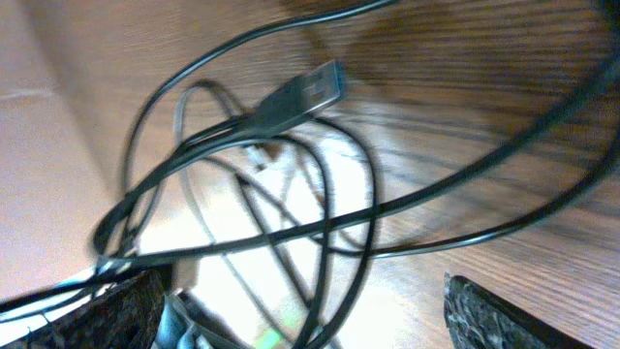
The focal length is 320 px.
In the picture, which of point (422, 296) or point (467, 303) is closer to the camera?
point (467, 303)

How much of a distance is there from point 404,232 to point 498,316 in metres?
0.06

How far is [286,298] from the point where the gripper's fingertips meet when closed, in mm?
161

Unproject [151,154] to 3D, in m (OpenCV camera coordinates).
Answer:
(-0.175, -0.021, 0.353)

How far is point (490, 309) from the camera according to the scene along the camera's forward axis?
0.07m

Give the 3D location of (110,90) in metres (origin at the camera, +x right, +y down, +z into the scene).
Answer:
(-0.232, -0.098, 0.369)

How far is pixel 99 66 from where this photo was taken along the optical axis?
0.36 metres

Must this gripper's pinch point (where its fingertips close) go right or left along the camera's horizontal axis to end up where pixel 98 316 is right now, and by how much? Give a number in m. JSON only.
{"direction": "left", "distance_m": 0.044}

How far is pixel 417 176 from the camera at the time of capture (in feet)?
0.38

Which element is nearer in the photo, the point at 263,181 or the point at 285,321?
the point at 263,181

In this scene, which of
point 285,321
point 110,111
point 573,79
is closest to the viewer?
point 573,79

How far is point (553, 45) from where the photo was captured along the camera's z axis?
0.07 m

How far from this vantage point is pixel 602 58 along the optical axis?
6.8 cm

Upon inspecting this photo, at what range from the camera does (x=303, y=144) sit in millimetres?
152

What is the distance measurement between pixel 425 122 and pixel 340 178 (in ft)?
0.17

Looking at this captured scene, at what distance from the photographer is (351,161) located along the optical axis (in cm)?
13.6

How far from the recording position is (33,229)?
26.23 inches

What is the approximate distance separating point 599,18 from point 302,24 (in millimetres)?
90

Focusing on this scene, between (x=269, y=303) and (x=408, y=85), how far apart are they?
23.3 centimetres

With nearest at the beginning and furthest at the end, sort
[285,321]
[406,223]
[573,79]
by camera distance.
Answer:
[573,79] < [406,223] < [285,321]

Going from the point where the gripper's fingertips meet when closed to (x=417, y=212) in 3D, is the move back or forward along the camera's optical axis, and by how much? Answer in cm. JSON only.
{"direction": "forward", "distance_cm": 2.7}

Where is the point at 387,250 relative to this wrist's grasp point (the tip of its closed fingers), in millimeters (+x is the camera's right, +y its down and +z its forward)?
(37, 0, 47)

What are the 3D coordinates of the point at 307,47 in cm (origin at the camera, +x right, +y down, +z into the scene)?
(0.0, -5.1, 12.7)

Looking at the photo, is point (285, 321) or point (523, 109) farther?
point (285, 321)

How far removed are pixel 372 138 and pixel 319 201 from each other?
53mm

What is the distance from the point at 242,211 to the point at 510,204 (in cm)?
18.2

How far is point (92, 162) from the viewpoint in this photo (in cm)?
71.0
